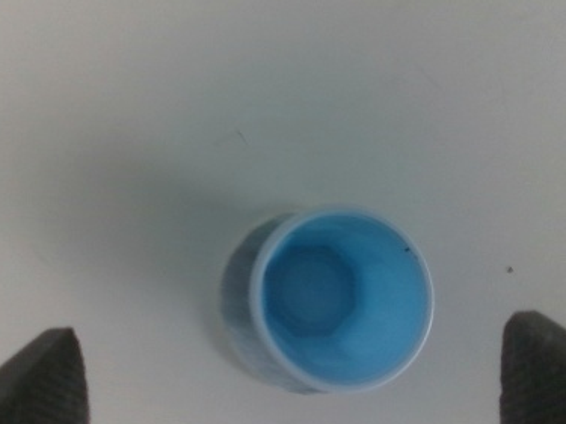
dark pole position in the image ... No dark pole visible
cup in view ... 1
